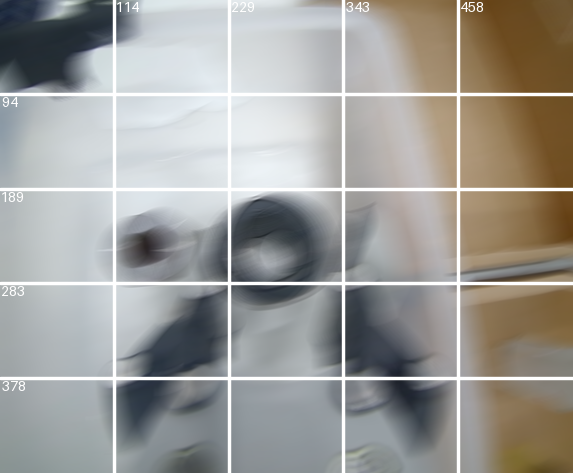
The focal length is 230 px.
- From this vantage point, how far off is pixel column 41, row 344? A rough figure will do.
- roughly 0.12 metres
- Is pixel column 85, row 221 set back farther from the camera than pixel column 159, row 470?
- yes
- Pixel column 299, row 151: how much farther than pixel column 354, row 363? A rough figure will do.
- roughly 0.12 metres
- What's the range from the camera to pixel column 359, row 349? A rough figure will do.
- roughly 0.07 metres
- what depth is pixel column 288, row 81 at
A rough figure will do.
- roughly 0.13 metres
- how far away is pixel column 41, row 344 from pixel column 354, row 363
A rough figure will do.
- roughly 0.16 metres
